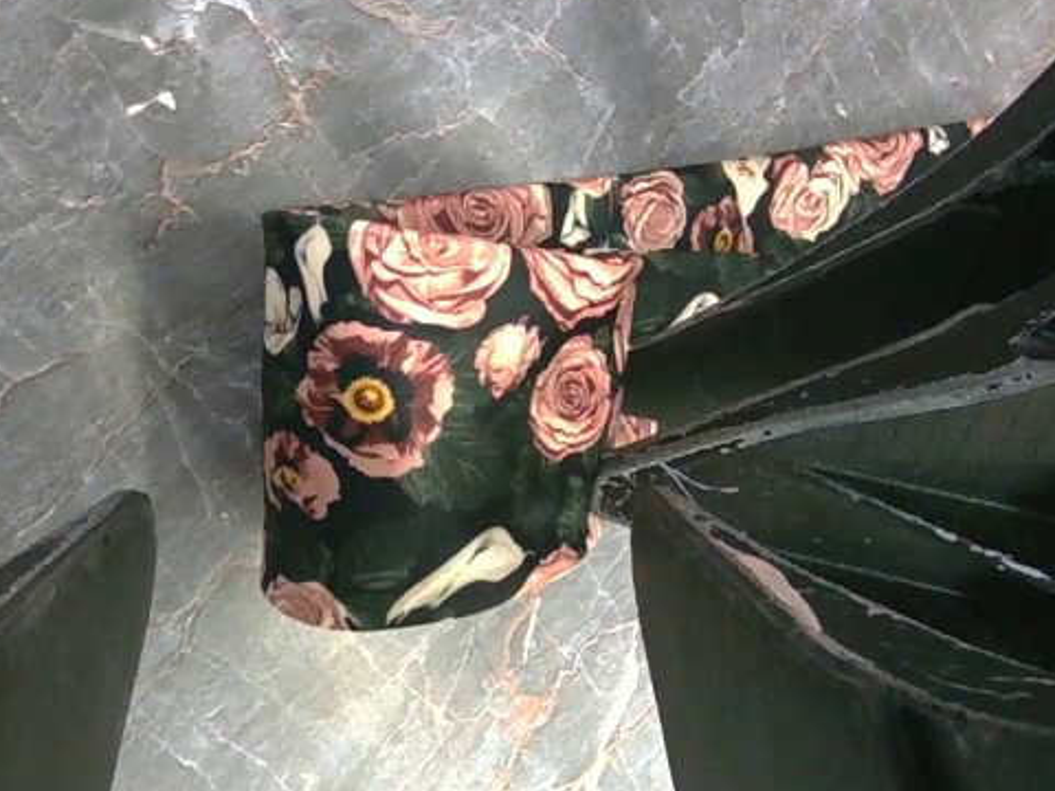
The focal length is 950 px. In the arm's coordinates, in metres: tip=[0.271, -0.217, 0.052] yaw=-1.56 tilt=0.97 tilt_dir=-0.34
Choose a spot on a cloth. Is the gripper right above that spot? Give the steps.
Cloth: pixel (460, 306)
Going straight down, the gripper lands at: (389, 510)
Error right in the picture ≈ 0.004 m
Error up in the picture ≈ 0.031 m
Picture right, in the arm's axes = (cos(yaw), sin(yaw)) = (cos(-1.56), sin(-1.56)) = (0.011, -1.000)
Picture up, in the arm's axes = (-sin(yaw), cos(yaw)) = (1.000, 0.011)
Move = error right × picture right + error up × picture up = 0.004 × (0.011, -1.000) + 0.031 × (1.000, 0.011) = (0.031, -0.004) m
New position = tip + move = (0.271, -0.217) + (0.031, -0.004) = (0.302, -0.221) m
Length of the move = √(0.031² + (-0.004)²) = 0.031 m
Lined up (within 0.02 m)? 0.031 ≥ 0.02, so no
